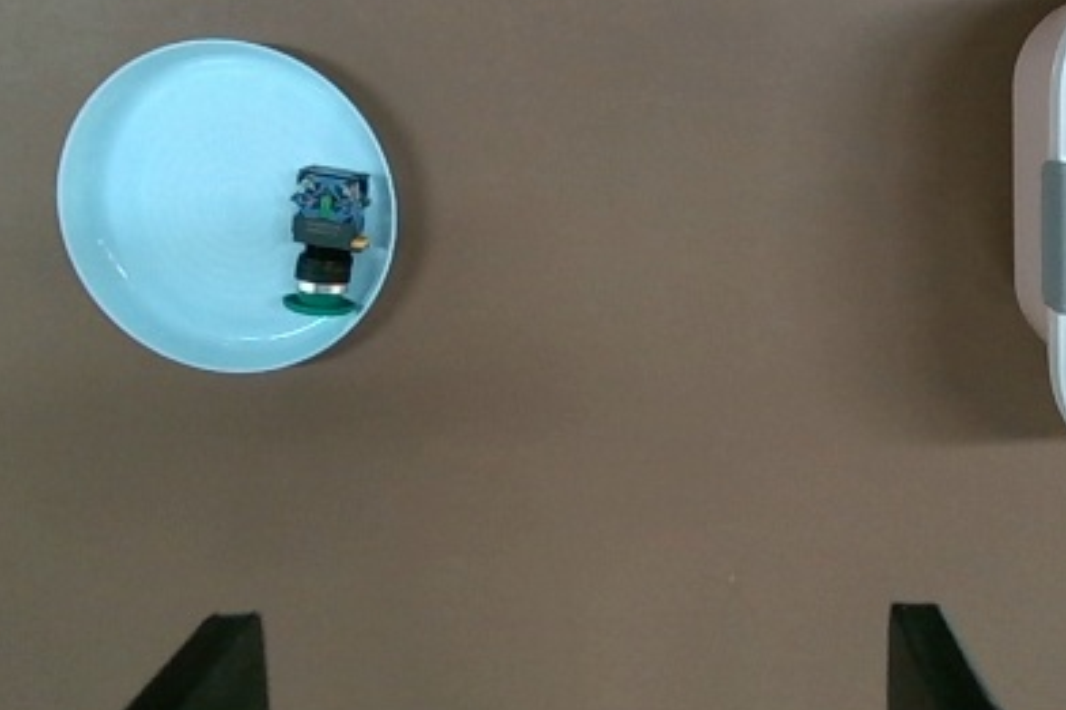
the plate breadth: 18.8 centimetres.
the switch range from camera: 56.2 centimetres.
Distance (the plate seen at (183,248), the switch seen at (330,232)): 9.8 centimetres.
